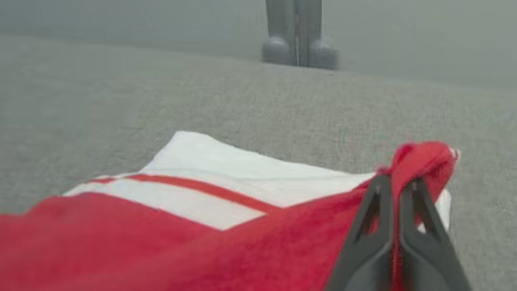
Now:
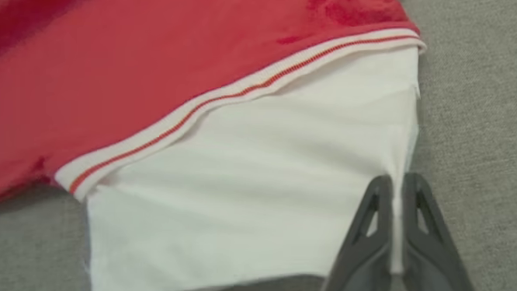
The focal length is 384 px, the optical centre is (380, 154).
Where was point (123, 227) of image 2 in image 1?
out of view
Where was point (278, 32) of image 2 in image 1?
out of view
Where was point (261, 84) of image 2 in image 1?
out of view
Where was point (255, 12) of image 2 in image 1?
out of view
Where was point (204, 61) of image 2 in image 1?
out of view
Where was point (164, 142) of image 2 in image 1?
out of view
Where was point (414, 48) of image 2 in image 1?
out of view
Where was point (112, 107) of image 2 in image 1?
out of view
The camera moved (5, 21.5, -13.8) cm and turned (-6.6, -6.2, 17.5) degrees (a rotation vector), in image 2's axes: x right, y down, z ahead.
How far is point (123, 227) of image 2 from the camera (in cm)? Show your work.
In image 1: out of view, so can't triangulate
Depth: about 13.6 cm
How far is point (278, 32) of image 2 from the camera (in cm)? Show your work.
In image 1: out of view, so can't triangulate
Depth: about 19.1 cm
